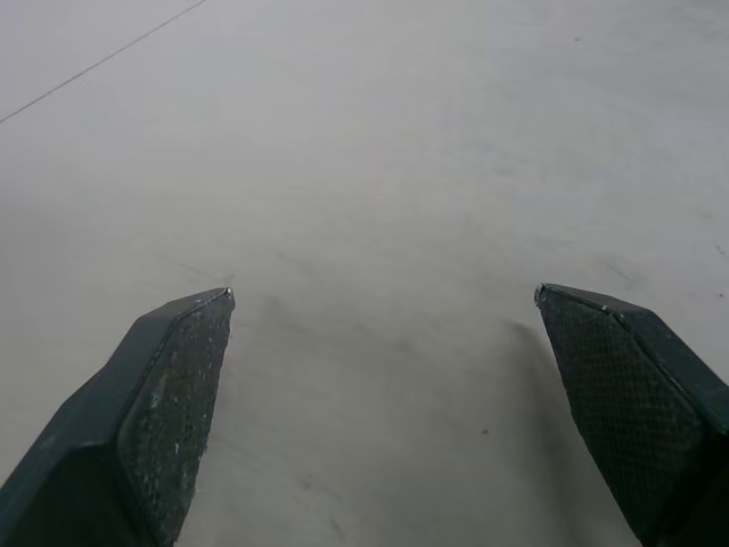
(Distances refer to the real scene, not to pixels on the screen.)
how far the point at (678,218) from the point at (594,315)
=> 2.7 in
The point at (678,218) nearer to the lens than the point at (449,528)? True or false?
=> False
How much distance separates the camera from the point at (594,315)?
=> 3.2 in
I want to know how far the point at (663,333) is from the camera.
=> 2.7 in
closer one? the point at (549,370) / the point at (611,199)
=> The point at (549,370)
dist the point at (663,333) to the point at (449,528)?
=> 2.0 in
